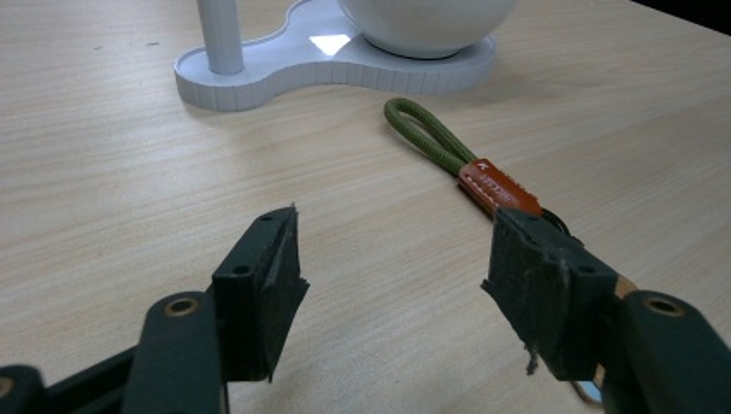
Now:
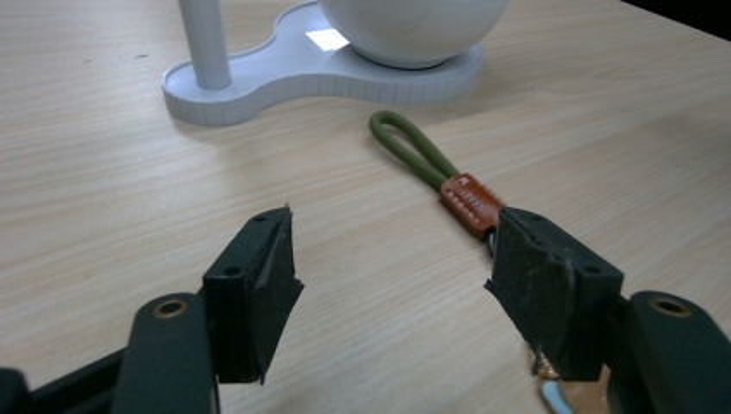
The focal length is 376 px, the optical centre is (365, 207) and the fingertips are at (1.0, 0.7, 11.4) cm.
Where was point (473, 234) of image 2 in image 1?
[494, 219]
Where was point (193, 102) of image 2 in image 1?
[206, 86]
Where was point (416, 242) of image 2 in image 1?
[435, 226]
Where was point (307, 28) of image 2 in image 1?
[320, 17]
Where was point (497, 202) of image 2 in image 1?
[517, 187]
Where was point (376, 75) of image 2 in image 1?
[390, 64]
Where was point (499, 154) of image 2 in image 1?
[515, 143]
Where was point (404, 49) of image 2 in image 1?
[418, 37]
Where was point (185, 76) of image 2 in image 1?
[197, 62]
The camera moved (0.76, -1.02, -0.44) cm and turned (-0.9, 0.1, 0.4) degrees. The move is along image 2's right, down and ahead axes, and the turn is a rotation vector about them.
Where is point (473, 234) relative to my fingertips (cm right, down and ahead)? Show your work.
Same point in image 1: (494, 219)
Lens distortion: small
Corrected for the turn = (494, 219) rotated by (0.9, -0.1, -0.4) degrees = (493, 212)
Disparity in y = 212 - 234 = -22 px
Pixels from centre = 212 - 207 = 5 px
Depth = (focal length × move down - pixels from centre × move ahead) / disparity = (376 × (-1.02) - 5 × (-0.44)) / (-22) = (-383.52 - (-2.2)) / (-22) = -381.32 / (-22) = 17.3 cm
Right of the camera = (x - centre x) × depth / focal length = (473 - 365) × 17.3 / 376 = 5.0 cm
Down from the camera = (y - centre y) × depth / focal length = (234 - 207) × 17.3 / 376 = 1.2 cm
Offset = (right, down, depth) - fingertips = (5.0, 1.2, 17.3) - (1.0, 0.7, 11.4) = (4.0, 0.5, 5.9) cm
Is that point where the fingertips would close? no
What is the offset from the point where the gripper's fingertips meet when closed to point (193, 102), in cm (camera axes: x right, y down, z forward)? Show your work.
Same point in image 1: (206, 86)
Lens distortion: small
Corrected for the turn = (206, 86) rotated by (0.9, -0.1, -0.4) degrees = (204, 80)
Disparity in y = 80 - 102 = -22 px
Pixels from centre = 80 - 207 = -127 px
Depth = (focal length × move down - pixels from centre × move ahead) / disparity = (376 × (-1.02) - (-127) × (-0.44)) / (-22) = (-383.52 - 55.88) / (-22) = -439.4 / (-22) = 20.0 cm
Right of the camera = (x - centre x) × depth / focal length = (193 - 365) × 20.0 / 376 = -9.1 cm
Down from the camera = (y - centre y) × depth / focal length = (102 - 207) × 20.0 / 376 = -5.6 cm
Offset = (right, down, depth) - fingertips = (-9.1, -5.6, 20.0) - (1.0, 0.7, 11.4) = (-10.1, -6.3, 8.6) cm
Is that point where the fingertips would close? no
